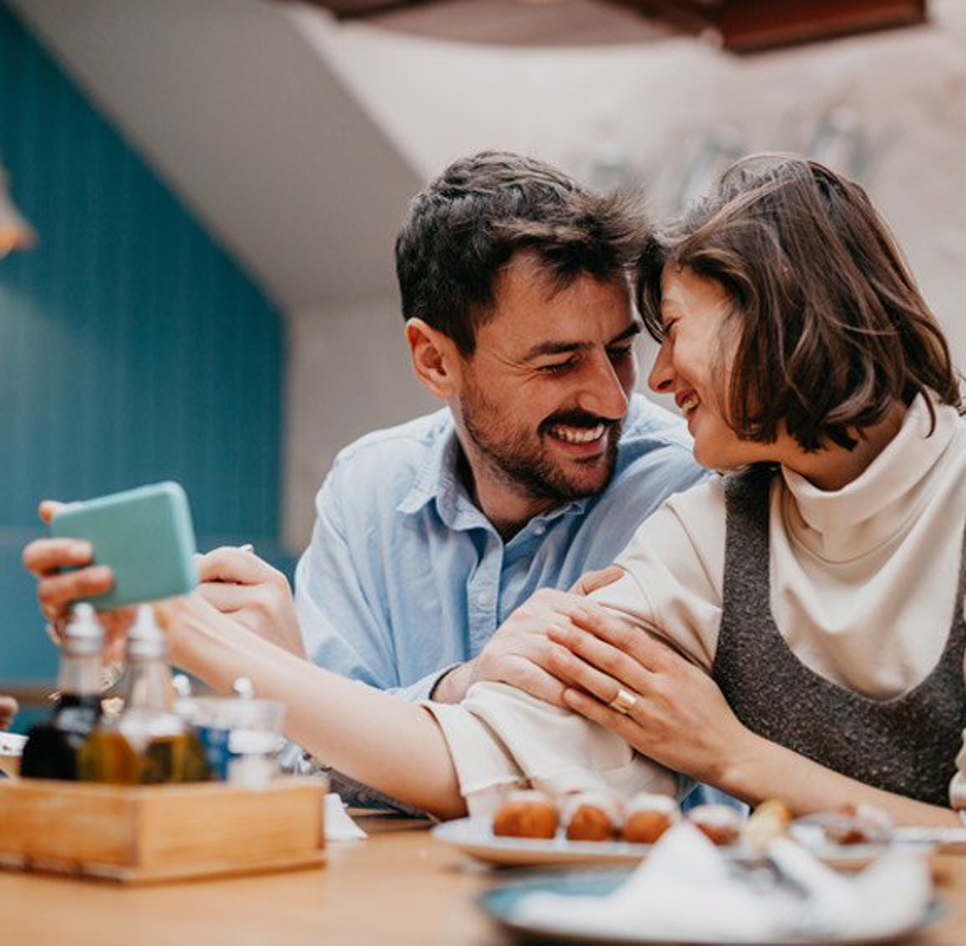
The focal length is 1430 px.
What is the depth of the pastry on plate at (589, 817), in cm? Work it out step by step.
Endpoints: (561, 817), (623, 817)
Actual size: about 4.9 cm
Size in pixels = 623 - 561 = 62 px
Distance = focal length * actual size / size in pixels = 1430 * 4.9 / 62 = 113.0 cm
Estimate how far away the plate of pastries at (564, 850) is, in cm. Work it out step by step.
Endpoints: (431, 831), (870, 857)
Actual size: about 33.8 cm
Size in pixels = sqrt((870 - 431)^2 + (857 - 831)^2) = 440 px
Distance = focal length * actual size / size in pixels = 1430 * 33.8 / 440 = 109.8 cm
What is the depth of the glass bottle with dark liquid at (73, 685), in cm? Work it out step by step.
Endpoints: (91, 605), (32, 778)
Actual size: about 14.1 cm
Size in pixels = sqrt((91 - 32)^2 + (778 - 605)^2) = 183 px
Distance = focal length * actual size / size in pixels = 1430 * 14.1 / 183 = 110.2 cm
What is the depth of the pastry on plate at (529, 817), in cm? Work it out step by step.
Endpoints: (492, 817), (559, 817)
Actual size: about 5.3 cm
Size in pixels = 559 - 492 = 67 px
Distance = focal length * actual size / size in pixels = 1430 * 5.3 / 67 = 113.1 cm
